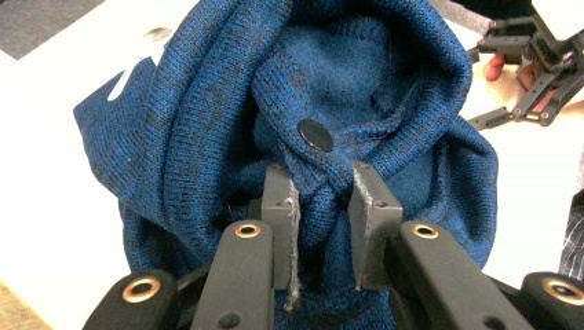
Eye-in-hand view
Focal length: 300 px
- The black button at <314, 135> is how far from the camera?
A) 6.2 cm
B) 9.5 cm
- B
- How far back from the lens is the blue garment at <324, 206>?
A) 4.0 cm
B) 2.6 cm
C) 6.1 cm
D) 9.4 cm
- D
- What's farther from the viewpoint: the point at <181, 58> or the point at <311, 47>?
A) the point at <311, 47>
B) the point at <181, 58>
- A
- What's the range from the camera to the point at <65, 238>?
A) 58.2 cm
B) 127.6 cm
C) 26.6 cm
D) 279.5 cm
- C
